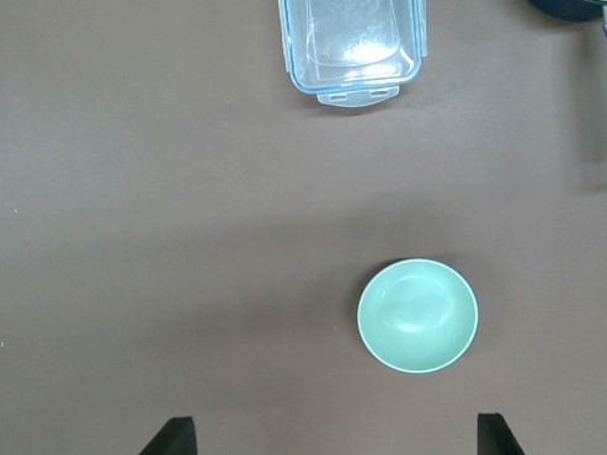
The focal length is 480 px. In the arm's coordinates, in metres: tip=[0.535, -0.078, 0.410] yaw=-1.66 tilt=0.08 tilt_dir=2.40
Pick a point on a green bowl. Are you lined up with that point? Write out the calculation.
Green bowl: pixel (419, 306)
Going straight down, the gripper lands at: (373, 237)
Error right in the picture ~ 0.056 m
Error up in the picture ~ -0.085 m
Picture right, in the arm's axes = (cos(yaw), sin(yaw)) = (cos(-1.66), sin(-1.66)) = (-0.089, -0.996)
Picture up, in the arm's axes = (-sin(yaw), cos(yaw)) = (0.996, -0.089)
Move = error right * picture right + error up * picture up = 0.056 * (-0.089, -0.996) + (-0.085) * (0.996, -0.089) = (-0.090, -0.048) m
New position = tip + move = (0.535, -0.078) + (-0.090, -0.048) = (0.445, -0.126) m
Length of the move = sqrt((-0.090)**2 + (-0.048)**2) = 0.102 m
Lined up (within 0.02 m)? 0.102 >= 0.02, so no
